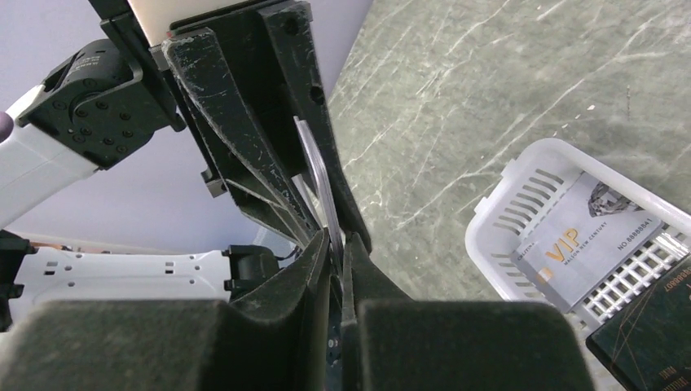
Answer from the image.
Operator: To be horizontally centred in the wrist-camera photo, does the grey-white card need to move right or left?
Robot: left
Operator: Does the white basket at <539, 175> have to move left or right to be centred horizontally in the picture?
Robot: left
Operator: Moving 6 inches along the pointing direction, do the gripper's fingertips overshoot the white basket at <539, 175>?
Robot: yes
